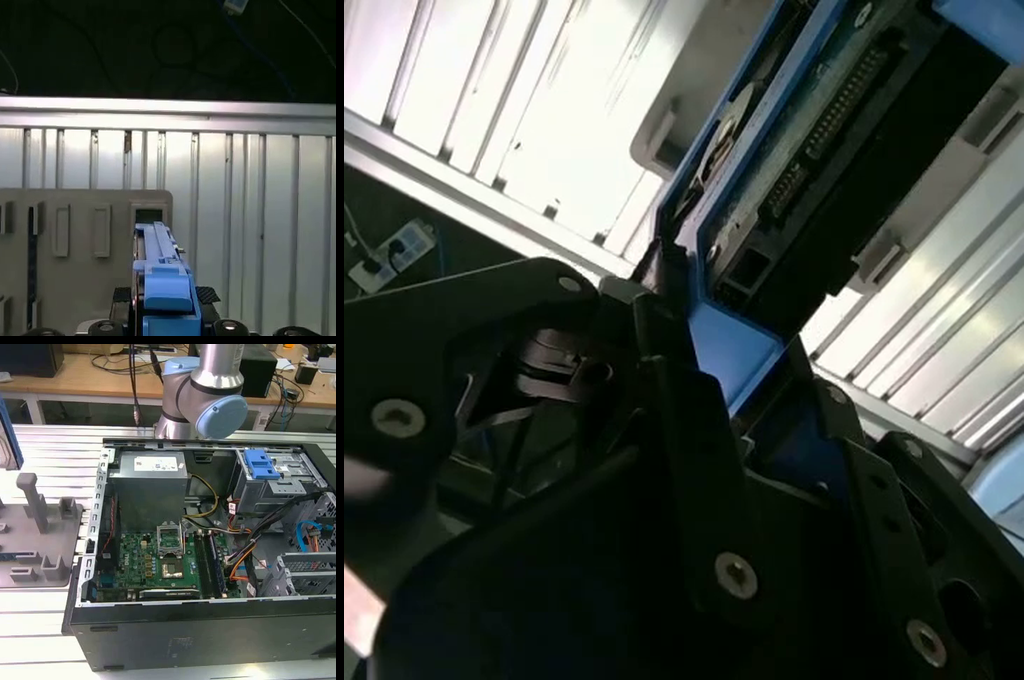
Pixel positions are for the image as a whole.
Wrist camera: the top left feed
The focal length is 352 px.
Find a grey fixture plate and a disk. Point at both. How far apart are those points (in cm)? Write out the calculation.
Grey fixture plate: at (80, 254), depth ~ 40.1 cm
Disk: at (163, 262), depth ~ 15.6 cm
Difference in the image plane ~ 9.6 cm
Depth difference = 40.1 - 15.6 = 24.5 cm
Total distance = sqrt(difference in the image plane**2 + depth difference**2) = sqrt(9.6**2 + 24.5**2) = 26.3 cm
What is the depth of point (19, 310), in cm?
39.9
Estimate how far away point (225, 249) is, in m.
0.413
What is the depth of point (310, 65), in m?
1.255
